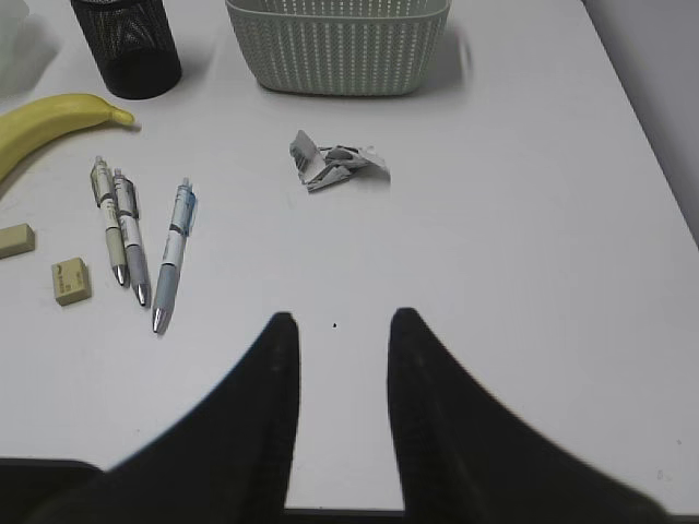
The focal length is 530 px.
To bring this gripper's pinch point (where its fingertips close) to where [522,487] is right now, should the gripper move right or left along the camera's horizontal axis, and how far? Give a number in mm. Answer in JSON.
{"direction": "right", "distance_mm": 20}

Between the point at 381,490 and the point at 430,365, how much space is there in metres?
0.24

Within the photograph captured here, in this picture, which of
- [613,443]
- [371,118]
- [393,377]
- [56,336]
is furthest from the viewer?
[371,118]

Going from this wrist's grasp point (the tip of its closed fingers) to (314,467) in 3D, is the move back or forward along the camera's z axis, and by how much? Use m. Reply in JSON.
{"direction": "forward", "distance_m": 0.189}

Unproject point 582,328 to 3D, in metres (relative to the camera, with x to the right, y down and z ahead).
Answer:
(0.154, 0.057, 0.360)

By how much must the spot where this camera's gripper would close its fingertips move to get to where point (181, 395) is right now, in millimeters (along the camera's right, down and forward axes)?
(-105, 71, 216)

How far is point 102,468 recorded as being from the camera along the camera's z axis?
31.2 centimetres

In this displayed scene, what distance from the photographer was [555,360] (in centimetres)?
34.7

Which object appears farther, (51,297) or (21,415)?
(51,297)

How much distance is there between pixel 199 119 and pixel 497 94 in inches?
11.08

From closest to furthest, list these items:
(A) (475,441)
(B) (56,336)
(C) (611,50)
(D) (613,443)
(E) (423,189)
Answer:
1. (A) (475,441)
2. (D) (613,443)
3. (B) (56,336)
4. (E) (423,189)
5. (C) (611,50)

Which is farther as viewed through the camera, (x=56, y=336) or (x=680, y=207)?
(x=680, y=207)

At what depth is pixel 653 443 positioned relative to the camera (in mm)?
315

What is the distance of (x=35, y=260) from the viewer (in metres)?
0.40

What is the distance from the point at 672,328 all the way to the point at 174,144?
41.4cm

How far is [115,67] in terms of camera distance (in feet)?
1.61

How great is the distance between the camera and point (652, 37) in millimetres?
508

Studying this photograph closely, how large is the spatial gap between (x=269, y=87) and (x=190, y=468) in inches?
19.42

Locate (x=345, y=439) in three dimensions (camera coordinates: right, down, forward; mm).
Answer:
(-4, 117, 319)

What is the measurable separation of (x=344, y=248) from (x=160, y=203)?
156 mm

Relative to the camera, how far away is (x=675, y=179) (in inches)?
18.12

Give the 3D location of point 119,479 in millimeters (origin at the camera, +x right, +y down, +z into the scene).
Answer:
(-27, 27, 62)

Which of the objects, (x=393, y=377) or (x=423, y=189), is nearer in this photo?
(x=393, y=377)

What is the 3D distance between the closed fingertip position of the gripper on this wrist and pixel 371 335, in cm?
24.1

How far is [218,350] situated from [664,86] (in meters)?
0.45

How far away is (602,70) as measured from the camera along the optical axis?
20.87 inches

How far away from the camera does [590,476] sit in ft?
0.21
